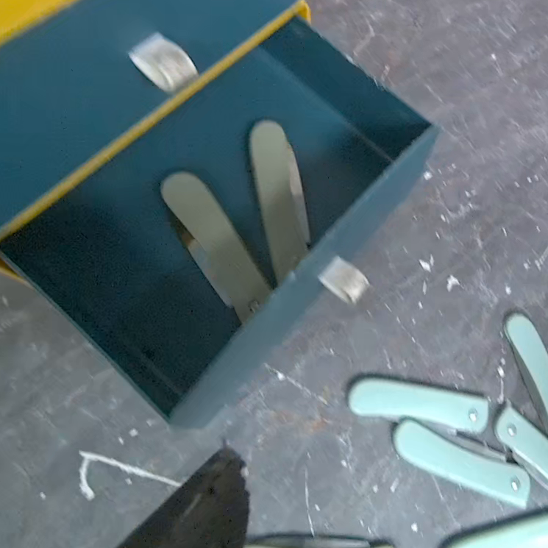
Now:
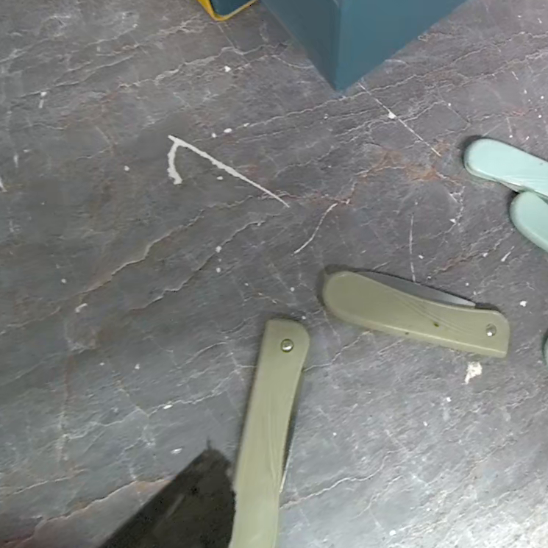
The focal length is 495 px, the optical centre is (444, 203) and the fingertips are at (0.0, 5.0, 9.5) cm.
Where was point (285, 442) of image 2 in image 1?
out of view
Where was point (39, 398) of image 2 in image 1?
out of view
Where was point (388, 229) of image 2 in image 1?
[285, 489]
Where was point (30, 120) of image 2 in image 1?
out of view
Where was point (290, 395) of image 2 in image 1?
out of view
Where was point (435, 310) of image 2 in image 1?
out of view
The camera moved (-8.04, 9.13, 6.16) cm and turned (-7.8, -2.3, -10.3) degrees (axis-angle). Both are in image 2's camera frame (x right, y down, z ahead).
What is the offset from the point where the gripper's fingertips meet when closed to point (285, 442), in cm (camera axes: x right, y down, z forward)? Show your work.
In image 1: out of view, so can't triangulate
Estimated depth ≈ 23.3 cm
Right of the camera ≈ -7.5 cm
Down from the camera ≈ 10.6 cm
From the fingertips = (right, down, depth) - fingertips = (-7.5, 10.6, 23.3) - (0.0, 5.0, 9.5) = (-7.5, 5.6, 13.8) cm
Would closing now pinch that exact spot? no
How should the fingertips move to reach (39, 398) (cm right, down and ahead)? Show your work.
In image 1: out of view, so can't triangulate
Estimated depth ≈ 21.7 cm
Right of the camera ≈ -17.8 cm
Down from the camera ≈ 8.1 cm
From the fingertips = (right, down, depth) - fingertips = (-17.8, 8.1, 21.7) - (0.0, 5.0, 9.5) = (-17.8, 3.1, 12.2) cm
Would closing now pinch that exact spot? no
